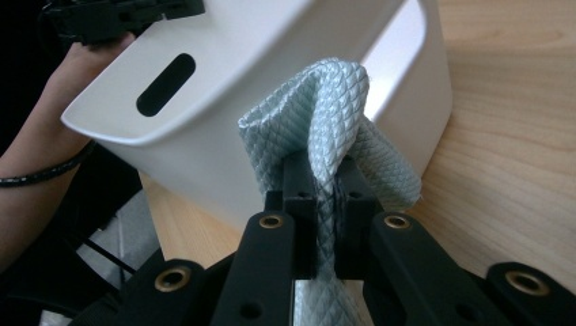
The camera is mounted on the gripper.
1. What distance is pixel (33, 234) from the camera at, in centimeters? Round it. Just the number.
36
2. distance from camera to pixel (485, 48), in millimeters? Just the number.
243
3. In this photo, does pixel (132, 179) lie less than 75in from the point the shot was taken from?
Yes.
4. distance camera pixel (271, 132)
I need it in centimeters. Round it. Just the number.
10
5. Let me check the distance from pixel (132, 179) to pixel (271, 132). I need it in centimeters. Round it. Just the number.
157
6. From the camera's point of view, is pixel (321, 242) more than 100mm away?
No.
